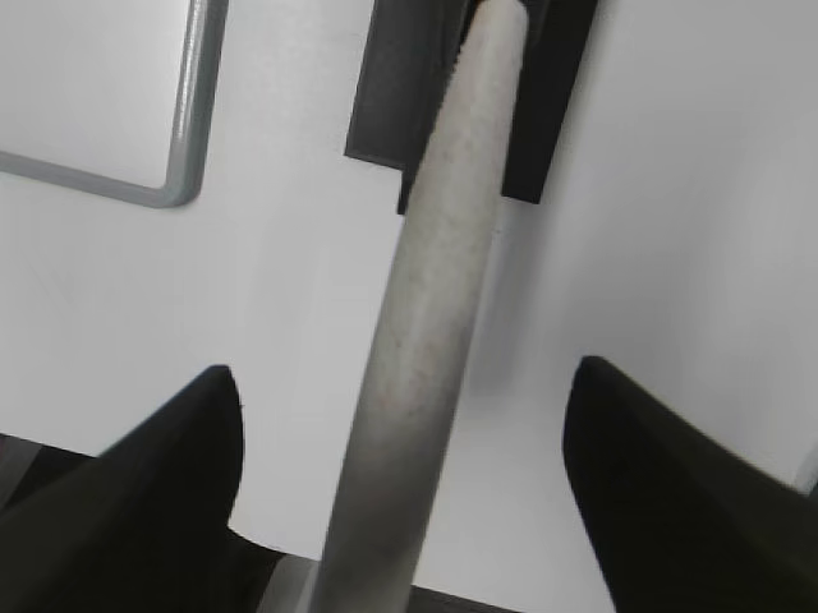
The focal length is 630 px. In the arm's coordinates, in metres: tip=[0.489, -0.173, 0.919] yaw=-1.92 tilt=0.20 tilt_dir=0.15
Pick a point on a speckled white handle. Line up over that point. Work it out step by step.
Speckled white handle: at (435, 308)
Spot straight below the gripper: (405, 414)
Offset right in the picture ≈ 0.005 m
Offset up in the picture ≈ 0.024 m
Picture right, in the arm's axes = (cos(yaw), sin(yaw)) = (cos(-1.92), sin(-1.92)) = (-0.342, -0.940)
Picture up, in the arm's axes = (-sin(yaw), cos(yaw)) = (0.940, -0.342)
Move = offset right * picture right + offset up * picture up = 0.005 * (-0.342, -0.940) + 0.024 * (0.940, -0.342) = (0.021, -0.013) m
Goal = tip + move = (0.489, -0.173) + (0.021, -0.013) = (0.510, -0.186) m
Distance to move = sqrt(0.021^2 + (-0.013)^2) = 0.025 m
Lined up before moving (within 0.02 m)? 0.025 >= 0.02, so no
